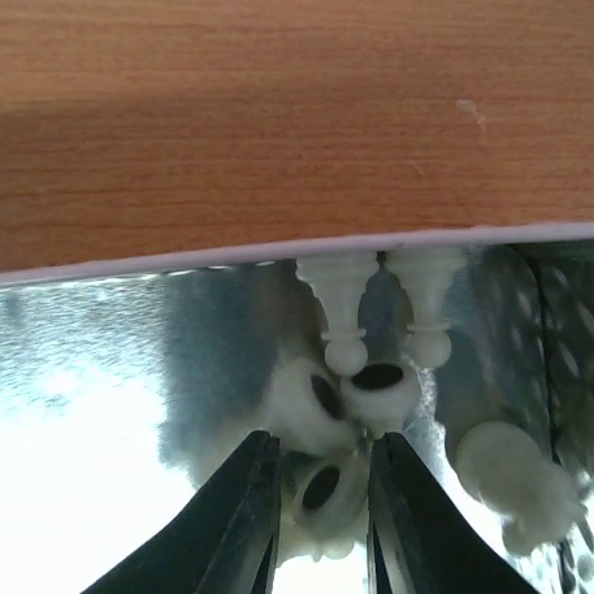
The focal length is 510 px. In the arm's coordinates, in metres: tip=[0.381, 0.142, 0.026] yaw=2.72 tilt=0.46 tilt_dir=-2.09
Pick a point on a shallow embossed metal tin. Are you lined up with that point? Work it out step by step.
Shallow embossed metal tin: pixel (81, 393)
Where the gripper would land: (332, 452)
Offset right in the picture ≈ -0.052 m
Offset up in the picture ≈ 0.010 m
Picture right, in the arm's axes = (cos(yaw), sin(yaw)) = (cos(2.72), sin(2.72)) = (-0.912, 0.409)
Picture up, in the arm's axes = (-sin(yaw), cos(yaw)) = (-0.409, -0.912)
Move = offset right · picture right + offset up · picture up = -0.052 · (-0.912, 0.409) + 0.010 · (-0.409, -0.912) = (0.043, -0.030) m
Goal = tip + move = (0.381, 0.142) + (0.043, -0.030) = (0.424, 0.112) m
Distance to move = √(0.043² + (-0.030)²) = 0.052 m
Lined up (within 0.02 m)? 0.052 ≥ 0.02, so no
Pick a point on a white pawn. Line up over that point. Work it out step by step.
White pawn: pixel (338, 276)
Where the gripper would land: (332, 452)
Offset right in the picture ≈ 0.001 m
Offset up in the picture ≈ 0.034 m
Picture right, in the arm's axes = (cos(yaw), sin(yaw)) = (cos(2.72), sin(2.72)) = (-0.912, 0.409)
Picture up, in the arm's axes = (-sin(yaw), cos(yaw)) = (-0.409, -0.912)
Move = offset right · picture right + offset up · picture up = 0.001 · (-0.912, 0.409) + 0.034 · (-0.409, -0.912) = (-0.015, -0.031) m
Goal = tip + move = (0.381, 0.142) + (-0.015, -0.031) = (0.366, 0.111) m
Distance to move = √((-0.015)² + (-0.031)²) = 0.034 m
Lined up to begin with (within 0.02 m)? 0.034 ≥ 0.02, so no
